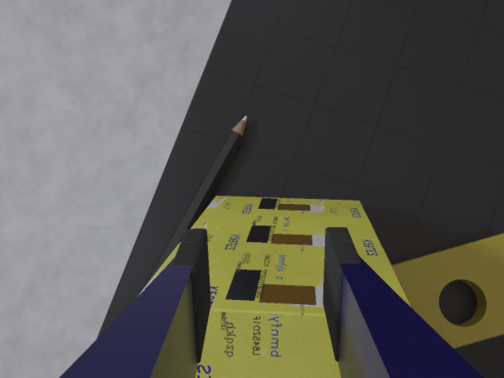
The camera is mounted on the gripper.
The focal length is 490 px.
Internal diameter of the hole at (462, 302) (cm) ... 2.3 cm
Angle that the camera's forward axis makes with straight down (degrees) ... 11°
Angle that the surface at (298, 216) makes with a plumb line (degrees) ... 22°
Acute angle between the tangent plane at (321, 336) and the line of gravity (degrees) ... 68°
